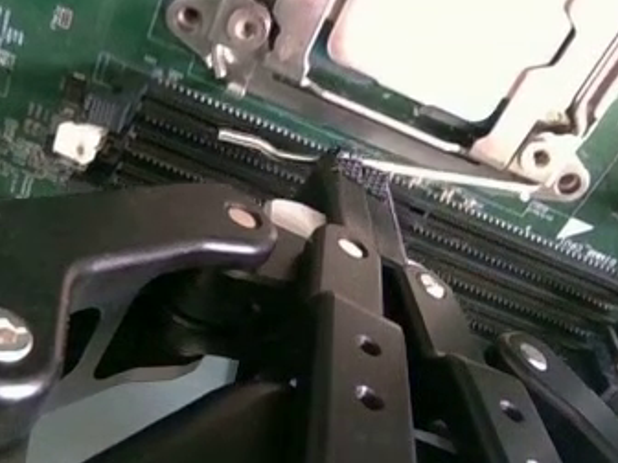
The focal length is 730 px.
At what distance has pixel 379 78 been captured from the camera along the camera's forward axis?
15.1 cm

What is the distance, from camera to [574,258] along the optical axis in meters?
0.183

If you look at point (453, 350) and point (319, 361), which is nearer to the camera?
point (319, 361)

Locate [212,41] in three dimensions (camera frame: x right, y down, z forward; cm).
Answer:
(-2.0, -4.0, 15.3)

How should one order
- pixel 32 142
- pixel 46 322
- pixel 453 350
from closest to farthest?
pixel 46 322
pixel 453 350
pixel 32 142

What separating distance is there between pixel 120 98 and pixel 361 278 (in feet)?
0.223

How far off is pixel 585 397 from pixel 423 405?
0.029 meters

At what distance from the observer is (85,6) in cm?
15.5

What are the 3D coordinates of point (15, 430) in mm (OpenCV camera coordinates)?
(-29, 20, 71)

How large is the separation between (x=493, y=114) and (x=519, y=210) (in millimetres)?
29

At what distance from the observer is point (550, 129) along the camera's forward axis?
0.528 feet

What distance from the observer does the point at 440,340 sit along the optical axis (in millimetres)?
114

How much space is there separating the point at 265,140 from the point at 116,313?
3.01 inches

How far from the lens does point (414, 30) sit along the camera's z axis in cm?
14.6

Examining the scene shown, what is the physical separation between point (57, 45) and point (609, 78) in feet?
0.390

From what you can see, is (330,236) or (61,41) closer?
(330,236)

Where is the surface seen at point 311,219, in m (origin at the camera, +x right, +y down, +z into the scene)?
(0.000, -0.002, 0.134)

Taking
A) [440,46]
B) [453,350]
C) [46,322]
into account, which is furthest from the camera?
[440,46]

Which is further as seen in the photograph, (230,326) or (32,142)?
(32,142)

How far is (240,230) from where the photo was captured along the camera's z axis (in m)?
0.112

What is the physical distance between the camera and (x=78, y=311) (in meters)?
0.098

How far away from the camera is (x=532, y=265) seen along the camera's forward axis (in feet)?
0.601
